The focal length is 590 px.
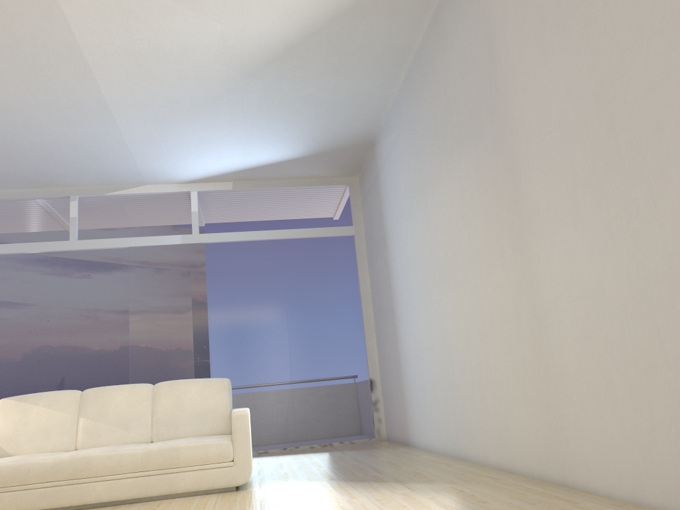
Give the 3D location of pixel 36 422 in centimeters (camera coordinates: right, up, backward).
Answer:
(-241, -133, -467)

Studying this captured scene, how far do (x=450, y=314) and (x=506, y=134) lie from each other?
5.67ft

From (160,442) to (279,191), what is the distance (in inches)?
182

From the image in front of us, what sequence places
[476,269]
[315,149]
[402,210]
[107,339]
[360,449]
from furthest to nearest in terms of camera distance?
[107,339] > [315,149] > [360,449] > [402,210] > [476,269]

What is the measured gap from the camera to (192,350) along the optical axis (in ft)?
24.5

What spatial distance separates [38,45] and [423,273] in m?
3.81

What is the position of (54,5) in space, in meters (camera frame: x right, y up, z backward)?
(-2.11, 1.84, -4.35)

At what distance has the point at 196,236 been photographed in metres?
7.82

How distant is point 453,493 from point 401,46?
3786 millimetres

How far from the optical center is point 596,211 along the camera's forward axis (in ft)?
9.07

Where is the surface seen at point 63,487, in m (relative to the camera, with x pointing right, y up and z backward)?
(-1.91, -1.61, -4.07)

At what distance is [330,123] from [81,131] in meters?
2.67

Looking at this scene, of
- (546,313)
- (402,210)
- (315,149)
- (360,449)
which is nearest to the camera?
(546,313)

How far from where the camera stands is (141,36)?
480cm

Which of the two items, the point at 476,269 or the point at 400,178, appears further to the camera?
the point at 400,178

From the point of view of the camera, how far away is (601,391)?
2.81 metres

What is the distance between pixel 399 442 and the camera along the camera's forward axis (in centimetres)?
684

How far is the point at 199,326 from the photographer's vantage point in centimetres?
756

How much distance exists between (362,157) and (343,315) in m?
2.11

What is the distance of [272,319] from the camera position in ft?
25.3

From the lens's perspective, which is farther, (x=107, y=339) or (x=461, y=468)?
(x=107, y=339)

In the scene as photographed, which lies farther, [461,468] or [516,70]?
[461,468]

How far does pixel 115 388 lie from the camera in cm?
491
